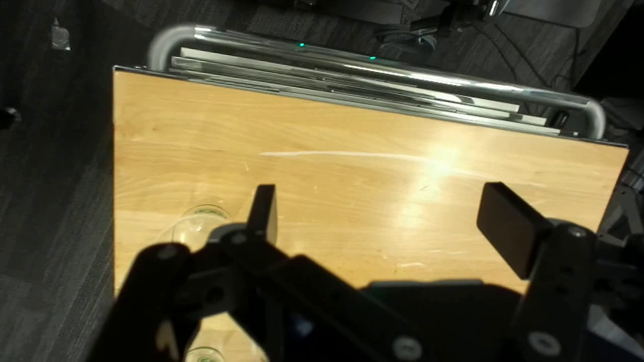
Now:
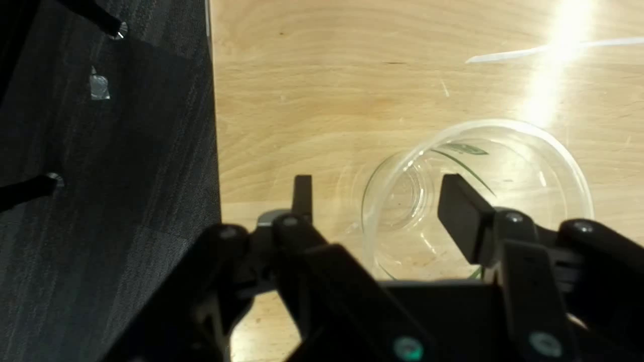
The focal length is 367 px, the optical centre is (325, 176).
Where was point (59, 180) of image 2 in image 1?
[16, 115]
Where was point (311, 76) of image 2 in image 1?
[170, 152]
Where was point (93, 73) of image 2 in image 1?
[56, 24]
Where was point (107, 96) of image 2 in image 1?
[68, 48]
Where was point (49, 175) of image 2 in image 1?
[8, 110]
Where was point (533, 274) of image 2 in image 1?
on the gripper
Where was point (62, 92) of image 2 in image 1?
[25, 37]
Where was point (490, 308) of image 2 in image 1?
on the gripper
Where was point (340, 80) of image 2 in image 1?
[186, 156]
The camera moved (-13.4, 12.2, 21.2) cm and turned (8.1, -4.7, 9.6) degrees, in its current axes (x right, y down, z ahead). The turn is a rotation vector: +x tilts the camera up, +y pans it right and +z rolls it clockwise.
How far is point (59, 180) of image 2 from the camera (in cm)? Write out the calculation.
Match in image 1: (16, 115)
Lens distortion: small
Corrected for the turn = (16, 115) rotated by (-8.1, 4.7, -9.6) degrees = (64, 216)
Parallax in y = 216 - 180 = 36 px
Pixels from centre = 216 - 176 = 40 px
Depth = (focal length · move down - pixels from centre · move ahead) / parallax = (367 · 12.2 - 40 · 21.2) / 36 = (4477.4 - 848) / 36 = 3629.4 / 36 = 100.8 cm
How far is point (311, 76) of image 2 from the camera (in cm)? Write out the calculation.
Match in image 1: (170, 152)
Lens distortion: small
Corrected for the turn = (170, 152) rotated by (-8.1, 4.7, -9.6) degrees = (206, 227)
Parallax in y = 227 - 76 = 151 px
Pixels from centre = 227 - 176 = 51 px
Depth = (focal length · move down - pixels from centre · move ahead) / parallax = (367 · 12.2 - 51 · 21.2) / 151 = (4477.4 - 1081.2) / 151 = 3396.2 / 151 = 22.5 cm
